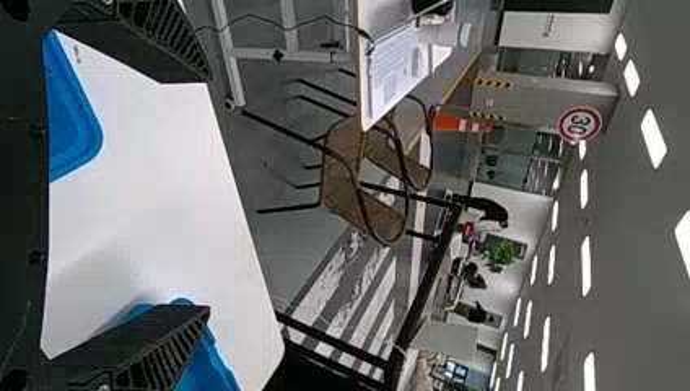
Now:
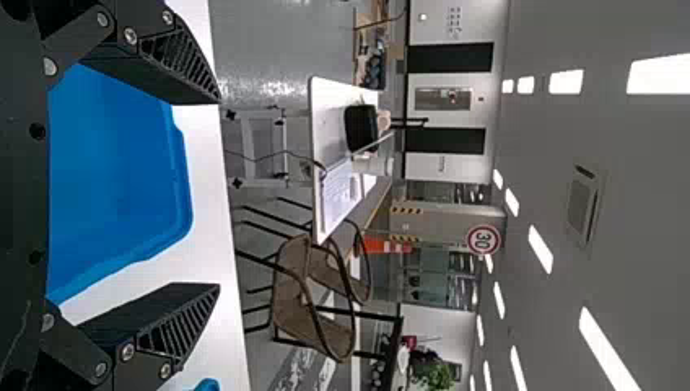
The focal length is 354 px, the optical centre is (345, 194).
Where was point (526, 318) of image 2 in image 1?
[610, 212]
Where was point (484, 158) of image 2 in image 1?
[608, 19]
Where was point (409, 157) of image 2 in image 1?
[507, 17]
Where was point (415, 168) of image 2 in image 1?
[513, 32]
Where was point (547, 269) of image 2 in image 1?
[655, 163]
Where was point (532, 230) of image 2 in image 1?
[649, 116]
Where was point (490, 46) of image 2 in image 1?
out of view
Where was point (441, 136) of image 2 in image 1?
out of view
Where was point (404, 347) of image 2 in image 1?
[459, 235]
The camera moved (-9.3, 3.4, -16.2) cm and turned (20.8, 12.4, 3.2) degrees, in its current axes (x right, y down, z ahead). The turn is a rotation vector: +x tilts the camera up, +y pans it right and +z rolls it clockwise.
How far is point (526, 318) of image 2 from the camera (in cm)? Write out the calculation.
Same point in image 1: (610, 212)
Lens distortion: small
With the camera's turn undone = (610, 212) rotated by (-20.8, -12.4, -3.2) degrees = (524, 326)
Disparity in y = 326 - 318 = 8 px, too small to triangulate
Depth ≈ 582.9 cm
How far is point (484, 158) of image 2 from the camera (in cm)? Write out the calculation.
Same point in image 1: (608, 19)
Lens distortion: small
With the camera's turn undone = (608, 19) rotated by (-20.8, -12.4, -3.2) degrees = (481, 161)
Disparity in x = 481 - 484 = -3 px, too small to triangulate
Depth ≈ 962.2 cm
